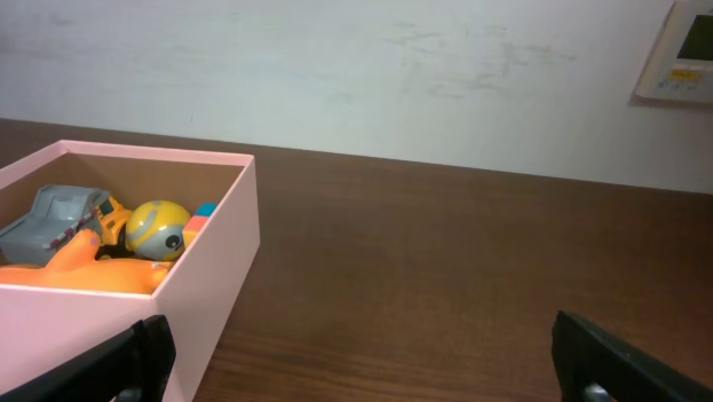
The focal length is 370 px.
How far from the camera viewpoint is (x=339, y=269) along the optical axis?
37.0cm

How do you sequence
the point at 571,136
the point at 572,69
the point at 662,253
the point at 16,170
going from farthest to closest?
the point at 571,136 > the point at 572,69 > the point at 662,253 > the point at 16,170

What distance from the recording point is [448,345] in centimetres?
30.1

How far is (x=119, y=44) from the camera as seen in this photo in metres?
0.577

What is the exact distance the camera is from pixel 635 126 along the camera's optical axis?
55.4cm

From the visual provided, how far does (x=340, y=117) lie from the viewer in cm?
59.7

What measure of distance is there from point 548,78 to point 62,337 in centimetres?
60.7

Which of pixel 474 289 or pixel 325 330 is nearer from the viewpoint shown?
pixel 325 330

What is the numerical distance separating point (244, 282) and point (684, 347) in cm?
39.0

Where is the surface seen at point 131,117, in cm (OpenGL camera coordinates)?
(-39.2, 14.5, -63.6)

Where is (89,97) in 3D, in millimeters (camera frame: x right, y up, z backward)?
(-458, 177, -626)

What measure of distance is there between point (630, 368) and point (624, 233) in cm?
49.8

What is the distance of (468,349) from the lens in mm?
298

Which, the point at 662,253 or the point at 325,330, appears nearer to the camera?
the point at 325,330

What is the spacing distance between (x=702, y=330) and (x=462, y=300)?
0.704 feet

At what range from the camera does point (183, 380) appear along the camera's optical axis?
22.6 cm

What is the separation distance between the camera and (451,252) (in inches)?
16.08

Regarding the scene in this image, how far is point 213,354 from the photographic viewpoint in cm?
27.9

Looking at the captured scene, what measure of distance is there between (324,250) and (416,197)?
174 millimetres

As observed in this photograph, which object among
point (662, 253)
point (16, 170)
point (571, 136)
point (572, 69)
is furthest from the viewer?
point (571, 136)

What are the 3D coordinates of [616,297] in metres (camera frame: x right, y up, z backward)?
(0.256, -0.095, -0.366)

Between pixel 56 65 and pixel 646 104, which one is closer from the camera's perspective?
pixel 646 104

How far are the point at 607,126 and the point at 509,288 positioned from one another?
0.358 meters
